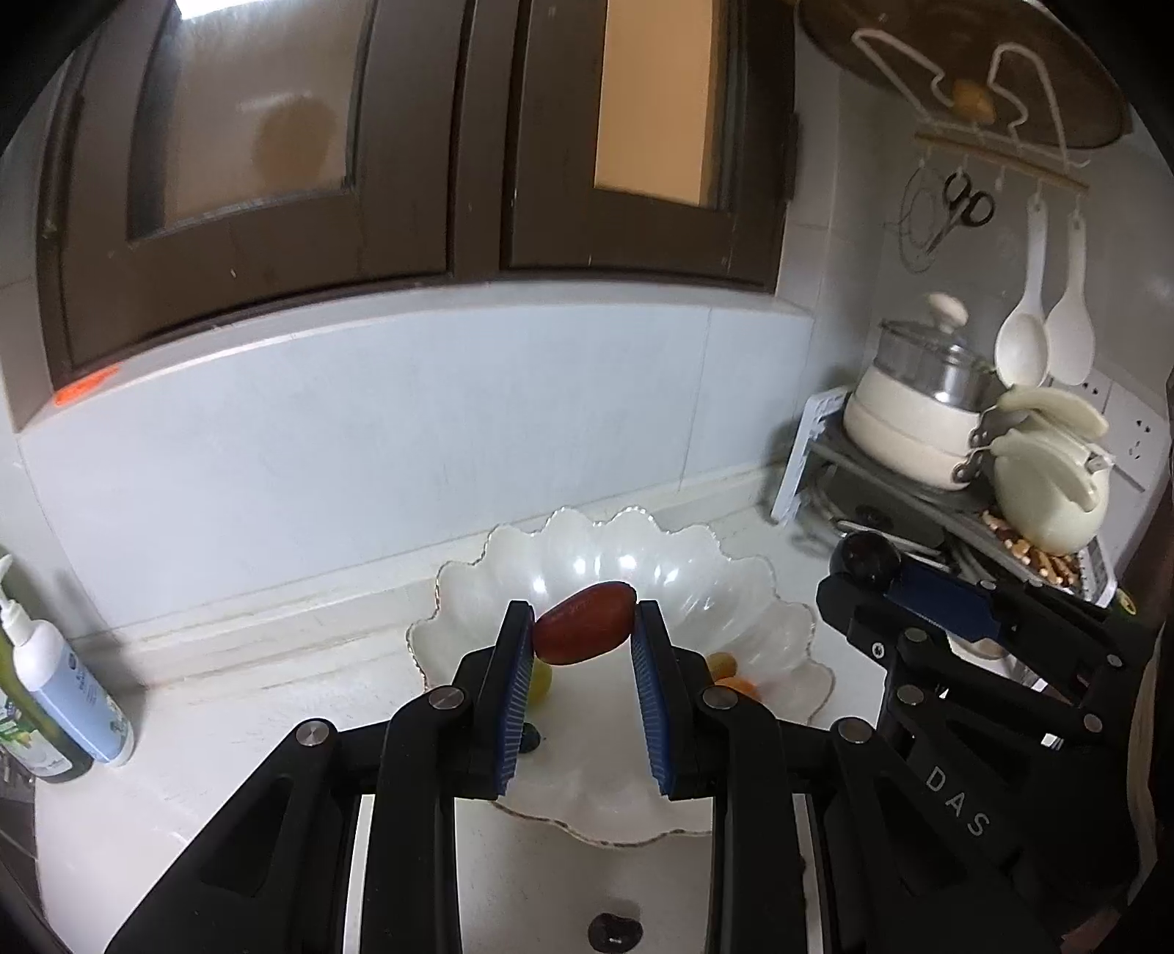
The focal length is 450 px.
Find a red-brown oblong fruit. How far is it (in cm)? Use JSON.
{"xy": [588, 624], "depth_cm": 11.5}
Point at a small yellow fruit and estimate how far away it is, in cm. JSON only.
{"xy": [723, 664], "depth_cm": 31.2}
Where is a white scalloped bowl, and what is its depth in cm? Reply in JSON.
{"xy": [588, 780], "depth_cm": 24.9}
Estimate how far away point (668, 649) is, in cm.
9.6
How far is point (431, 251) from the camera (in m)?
0.29
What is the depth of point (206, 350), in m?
0.20
